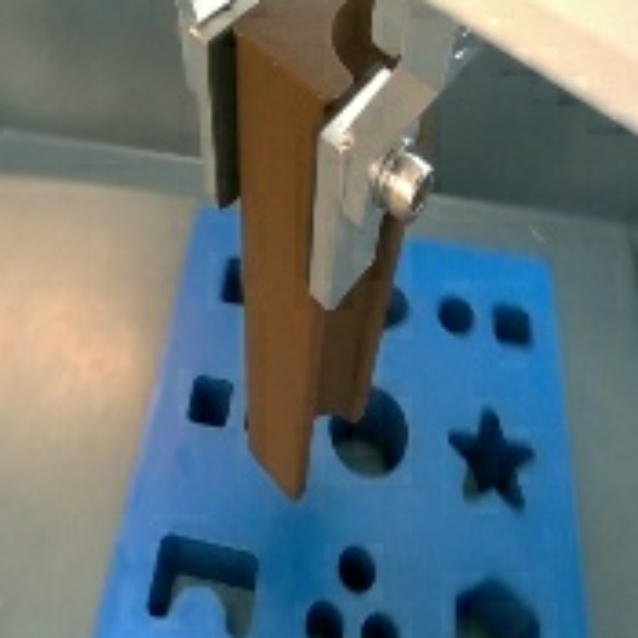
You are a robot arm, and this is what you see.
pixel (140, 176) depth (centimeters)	46
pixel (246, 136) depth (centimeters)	14
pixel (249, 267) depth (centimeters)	17
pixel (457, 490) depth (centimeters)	31
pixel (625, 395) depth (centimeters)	40
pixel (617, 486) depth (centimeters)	37
